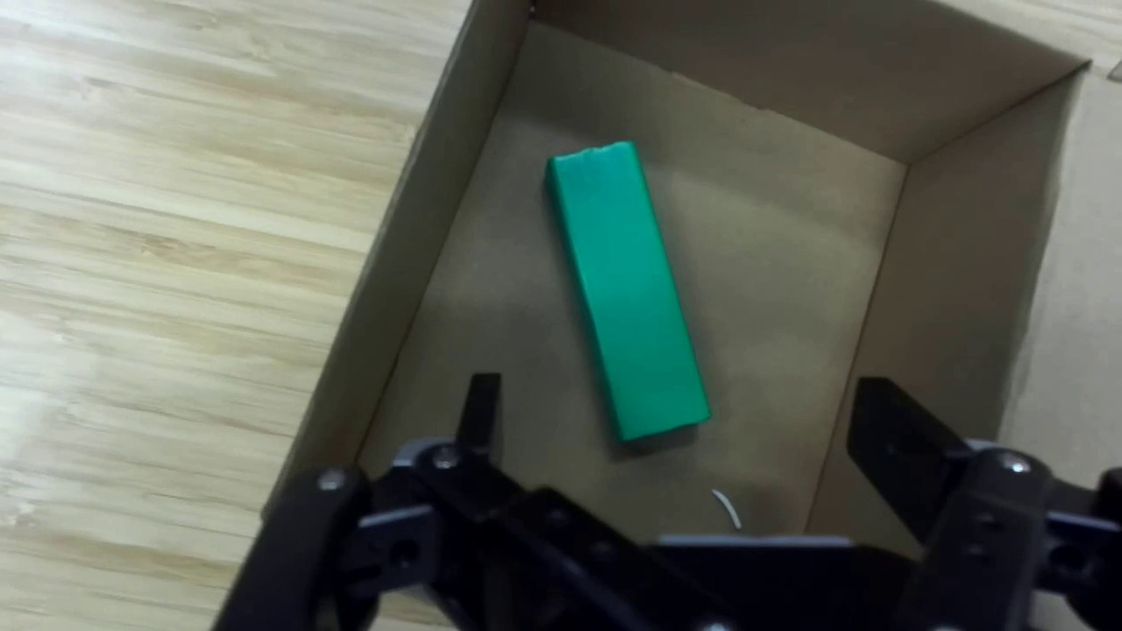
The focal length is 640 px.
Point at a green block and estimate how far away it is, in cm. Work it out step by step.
Position in the image: (629, 294)
Opposite edges: (587, 148), (664, 435)
Span in pixels = sqrt((664 - 587)^2 + (435 - 148)^2) = 297 px
Actual span ≈ 8.9 cm
Depth = focal length * actual span / span in pixels = 640 * 8.9 / 297 = 19.2 cm
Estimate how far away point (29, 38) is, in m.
0.202
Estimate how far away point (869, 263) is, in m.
0.220
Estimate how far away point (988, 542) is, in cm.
8.8
